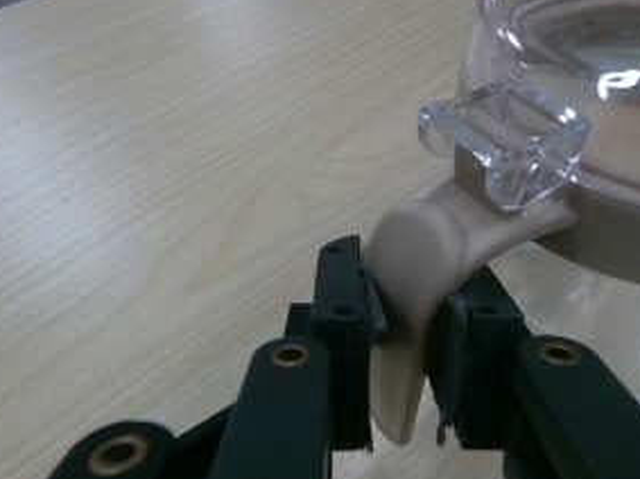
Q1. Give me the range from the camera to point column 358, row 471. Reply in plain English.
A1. Point column 358, row 471 sits about 13.5 centimeters away.

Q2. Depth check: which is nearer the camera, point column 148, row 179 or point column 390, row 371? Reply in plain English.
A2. The closer one is point column 390, row 371.

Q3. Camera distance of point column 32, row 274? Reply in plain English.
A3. Somewhere near 19.7 centimeters.

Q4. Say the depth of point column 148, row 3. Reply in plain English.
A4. 36.0 centimeters.

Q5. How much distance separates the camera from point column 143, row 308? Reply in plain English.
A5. Close to 18.0 centimeters.

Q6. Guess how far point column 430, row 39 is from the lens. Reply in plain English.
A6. Estimated at 29.0 centimeters.

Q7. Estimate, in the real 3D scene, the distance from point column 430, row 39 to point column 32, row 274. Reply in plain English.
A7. Straight line: 24.1 centimeters.

